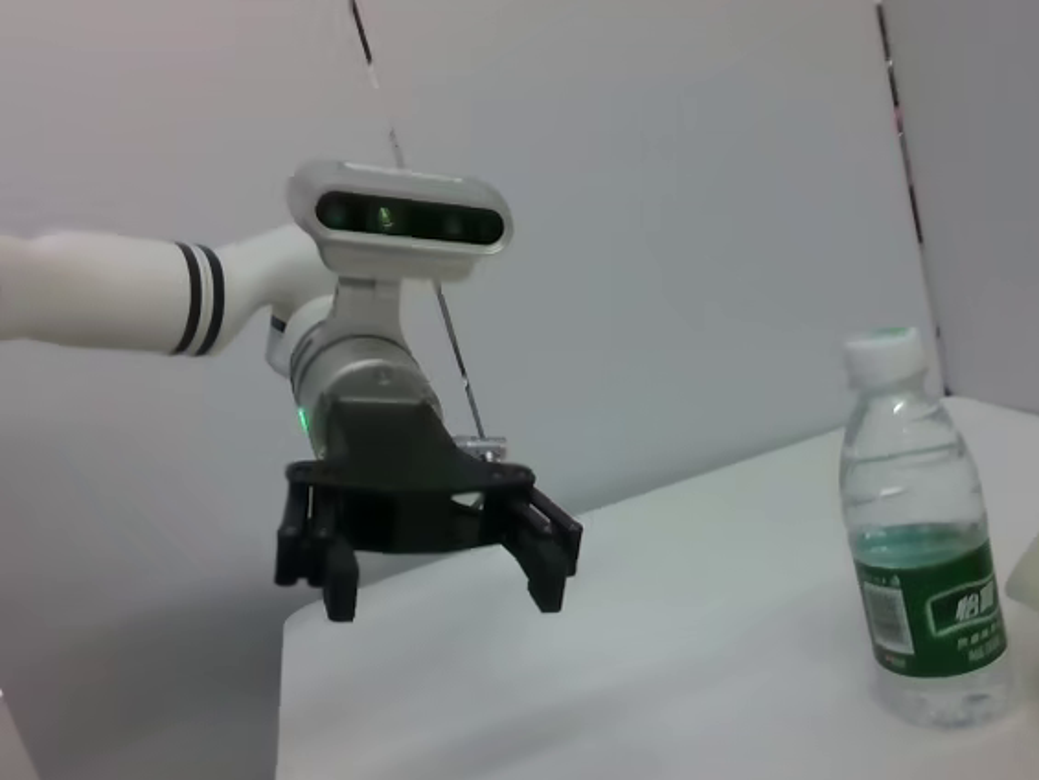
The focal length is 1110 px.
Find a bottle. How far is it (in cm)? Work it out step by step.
Position in the image: (913, 504)
Edge pixels: (878, 331), (956, 726)
Apparent size = √((956 − 878)² + (726 − 331)²) = 403 px
Actual size ≈ 17.8 cm
Distance = focal length × actual size / apparent size = 1110 × 17.8 / 403 = 49.0 cm
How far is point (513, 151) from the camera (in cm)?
87.0
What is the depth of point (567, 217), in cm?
89.1
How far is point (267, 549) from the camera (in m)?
0.886
